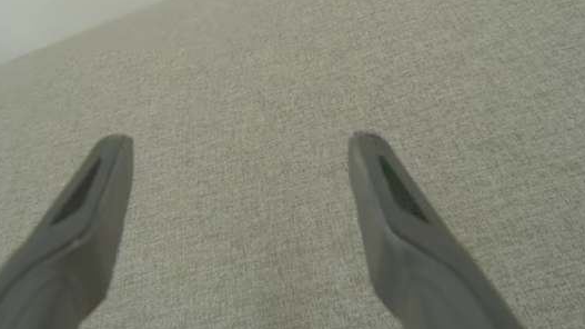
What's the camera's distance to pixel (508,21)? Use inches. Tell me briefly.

From the viewpoint of this photo, pixel (508,21) is 9.4 in away.

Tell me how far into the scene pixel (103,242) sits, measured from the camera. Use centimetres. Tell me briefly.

Looking through the camera, pixel (103,242) is about 8.7 cm away.

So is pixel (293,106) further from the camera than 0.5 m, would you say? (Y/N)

N

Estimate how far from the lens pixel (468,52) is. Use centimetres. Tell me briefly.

The z-distance from the camera to pixel (468,52) is 23.4 cm.

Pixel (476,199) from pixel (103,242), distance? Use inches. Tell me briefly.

The distance of pixel (476,199) from pixel (103,242) is about 5.3 in.

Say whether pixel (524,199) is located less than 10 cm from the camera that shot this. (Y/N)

N

